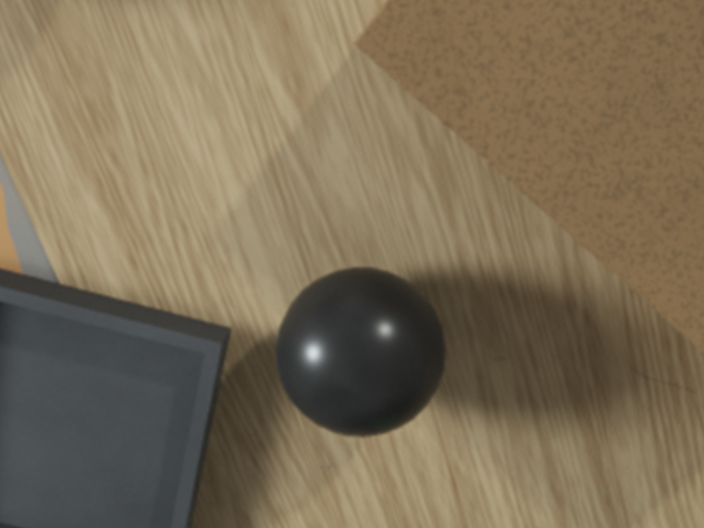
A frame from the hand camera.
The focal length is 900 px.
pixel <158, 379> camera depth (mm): 338
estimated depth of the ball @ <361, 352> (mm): 271
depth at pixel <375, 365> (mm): 271
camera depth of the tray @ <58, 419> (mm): 347
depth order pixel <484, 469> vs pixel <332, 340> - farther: pixel <484, 469>
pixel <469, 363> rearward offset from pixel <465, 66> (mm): 76
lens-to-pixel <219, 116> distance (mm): 310
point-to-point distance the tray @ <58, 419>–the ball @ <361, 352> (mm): 142
